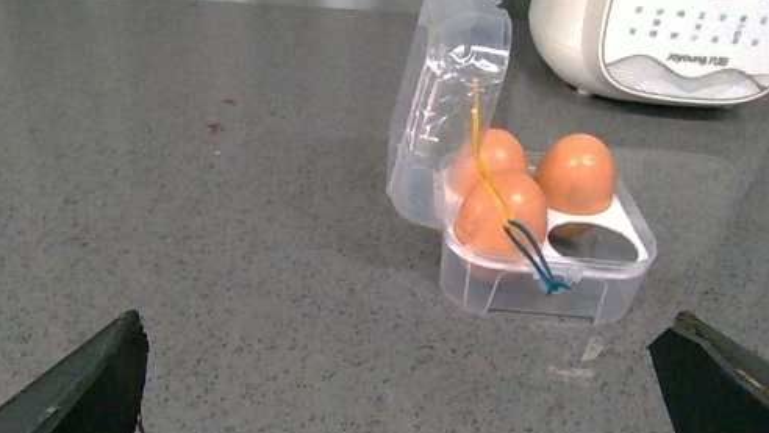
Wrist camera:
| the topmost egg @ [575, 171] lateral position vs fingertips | Right by 0.106 meters |
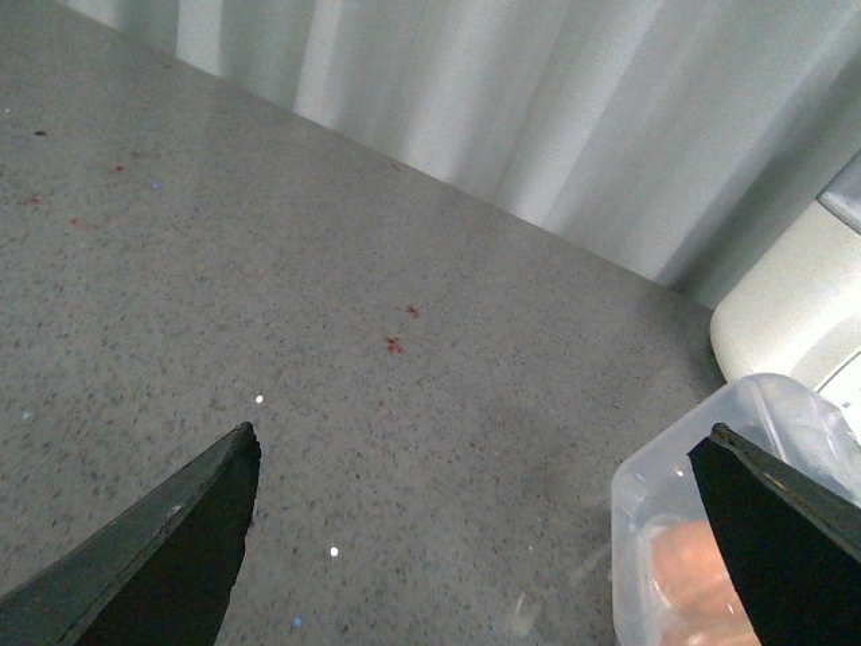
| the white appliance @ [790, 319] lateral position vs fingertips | Right by 0.268 meters |
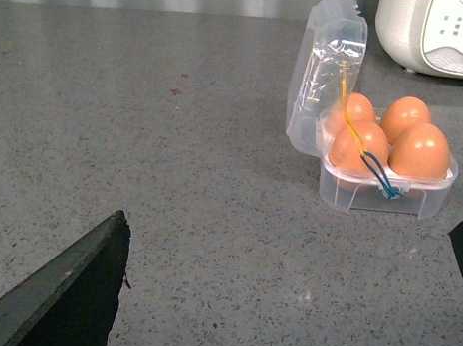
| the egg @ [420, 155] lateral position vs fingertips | Right by 0.106 meters |
